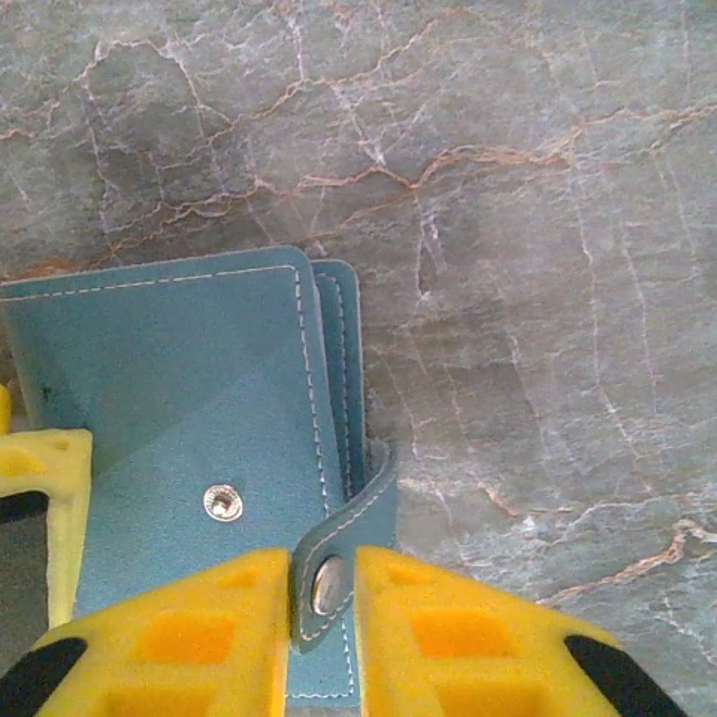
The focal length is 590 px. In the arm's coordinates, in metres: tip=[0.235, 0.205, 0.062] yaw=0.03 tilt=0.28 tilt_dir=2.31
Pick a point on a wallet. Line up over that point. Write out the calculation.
Wallet: pixel (209, 372)
Where the gripper would land: (322, 573)
Offset right in the picture ≈ -0.027 m
Offset up in the picture ≈ 0.024 m
Picture right, in the arm's axes = (cos(yaw), sin(yaw)) = (cos(0.03), sin(0.03)) = (1.000, 0.030)
Picture up, in the arm's axes = (-sin(yaw), cos(yaw)) = (-0.030, 1.000)
Move = offset right × picture right + offset up × picture up = -0.027 × (1.000, 0.030) + 0.024 × (-0.030, 1.000) = (-0.028, 0.023) m
Goal = tip + move = (0.235, 0.205) + (-0.028, 0.023) = (0.207, 0.228) m
Distance to move = √((-0.028)² + 0.023²) = 0.036 m
Already lined up (within 0.02 m)? 0.036 ≥ 0.02, so no
